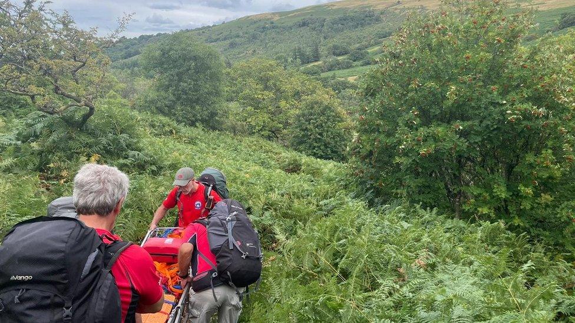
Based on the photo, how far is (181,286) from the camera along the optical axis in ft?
13.8

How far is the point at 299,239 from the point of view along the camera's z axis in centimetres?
565

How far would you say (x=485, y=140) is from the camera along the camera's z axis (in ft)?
25.9

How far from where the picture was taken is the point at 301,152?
88.1 ft

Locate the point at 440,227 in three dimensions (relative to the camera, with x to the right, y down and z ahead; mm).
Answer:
(2765, 1189, 5980)

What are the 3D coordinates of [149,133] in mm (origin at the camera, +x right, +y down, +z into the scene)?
(-7511, -1544, 18125)

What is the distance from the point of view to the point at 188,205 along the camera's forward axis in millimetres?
5285

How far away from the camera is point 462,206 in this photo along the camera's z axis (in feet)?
25.0

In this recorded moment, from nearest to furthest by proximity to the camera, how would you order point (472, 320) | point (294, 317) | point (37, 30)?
1. point (472, 320)
2. point (294, 317)
3. point (37, 30)

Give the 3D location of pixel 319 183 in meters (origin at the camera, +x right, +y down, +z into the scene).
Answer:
(1.03, 0.73, 10.87)

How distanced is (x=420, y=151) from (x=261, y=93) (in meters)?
32.0

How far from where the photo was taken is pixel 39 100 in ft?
27.8

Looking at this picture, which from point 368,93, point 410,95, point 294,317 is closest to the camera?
point 294,317

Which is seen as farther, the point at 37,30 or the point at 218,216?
the point at 37,30

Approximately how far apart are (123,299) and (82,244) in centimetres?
55

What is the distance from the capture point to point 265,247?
253 inches

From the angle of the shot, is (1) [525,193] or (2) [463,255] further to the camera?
(1) [525,193]

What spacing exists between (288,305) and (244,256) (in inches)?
29.3

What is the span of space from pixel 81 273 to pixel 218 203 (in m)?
2.27

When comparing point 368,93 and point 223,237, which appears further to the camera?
point 368,93

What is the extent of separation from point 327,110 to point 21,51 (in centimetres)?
2030

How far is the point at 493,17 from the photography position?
8406 mm

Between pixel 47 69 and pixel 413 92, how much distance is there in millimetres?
14274
